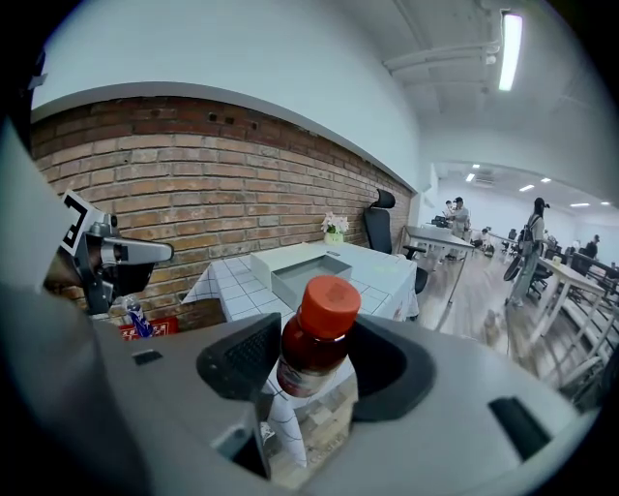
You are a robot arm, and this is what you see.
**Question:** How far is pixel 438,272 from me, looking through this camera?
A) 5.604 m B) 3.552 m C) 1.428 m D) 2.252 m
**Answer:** D)

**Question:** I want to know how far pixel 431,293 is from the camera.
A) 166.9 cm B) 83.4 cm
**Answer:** A)

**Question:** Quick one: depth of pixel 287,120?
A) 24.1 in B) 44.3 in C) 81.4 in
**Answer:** A)

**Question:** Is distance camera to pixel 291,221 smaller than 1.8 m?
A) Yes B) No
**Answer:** A)

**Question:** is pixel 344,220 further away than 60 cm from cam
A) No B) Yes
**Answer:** B)

